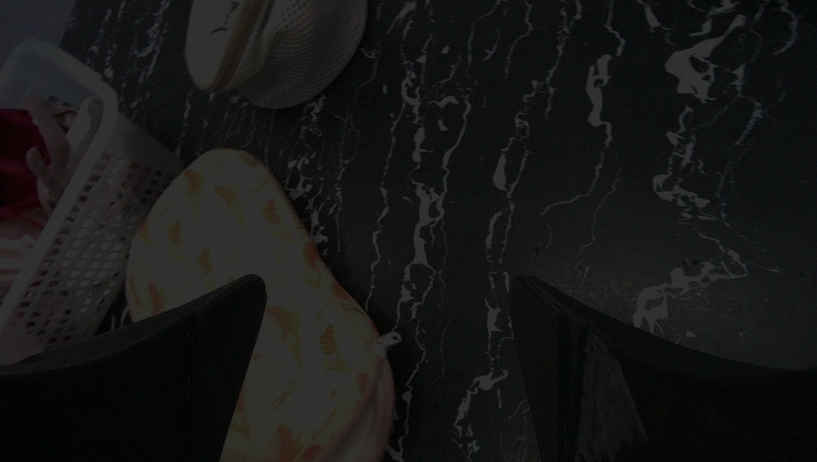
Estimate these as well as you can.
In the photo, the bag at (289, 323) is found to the left of the gripper.
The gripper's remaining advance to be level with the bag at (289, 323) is 6 cm.
